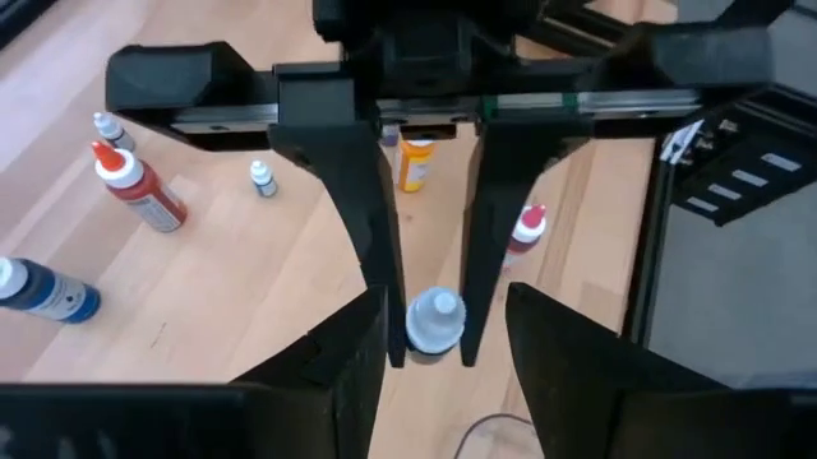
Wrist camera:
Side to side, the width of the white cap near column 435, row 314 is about 17 mm.
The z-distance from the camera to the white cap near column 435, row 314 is 114 mm.
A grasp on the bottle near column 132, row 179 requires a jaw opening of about 33 mm.
